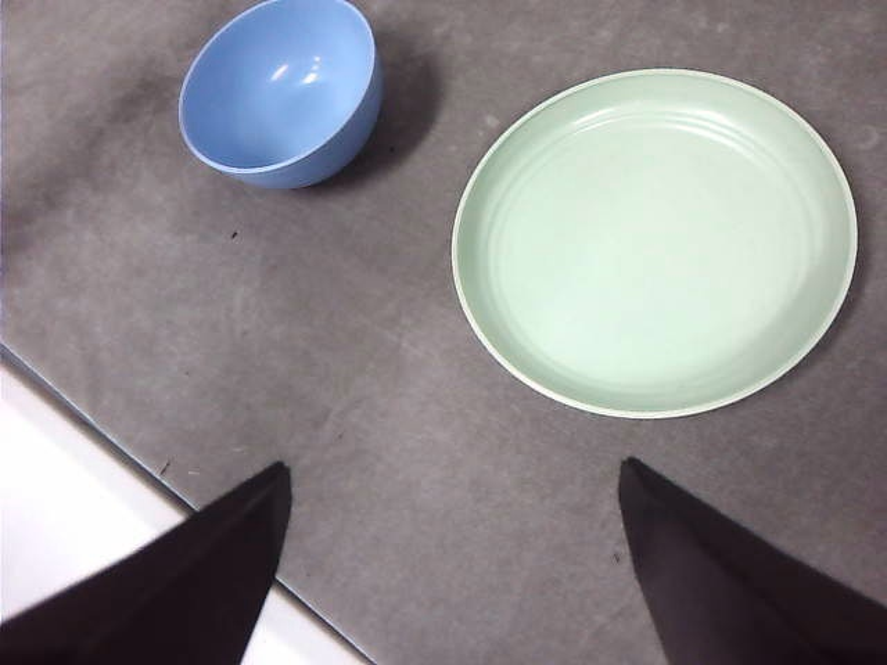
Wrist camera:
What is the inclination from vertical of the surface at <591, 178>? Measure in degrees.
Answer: 84°
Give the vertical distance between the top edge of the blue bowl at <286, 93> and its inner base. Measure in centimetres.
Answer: 4.9 cm
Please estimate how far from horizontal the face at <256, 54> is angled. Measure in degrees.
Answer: 62°
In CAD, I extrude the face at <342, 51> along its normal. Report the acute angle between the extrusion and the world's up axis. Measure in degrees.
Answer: 58°
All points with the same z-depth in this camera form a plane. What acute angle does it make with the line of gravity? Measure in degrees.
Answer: 65°
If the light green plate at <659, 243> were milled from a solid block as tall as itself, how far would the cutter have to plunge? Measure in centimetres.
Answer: 2.4 cm
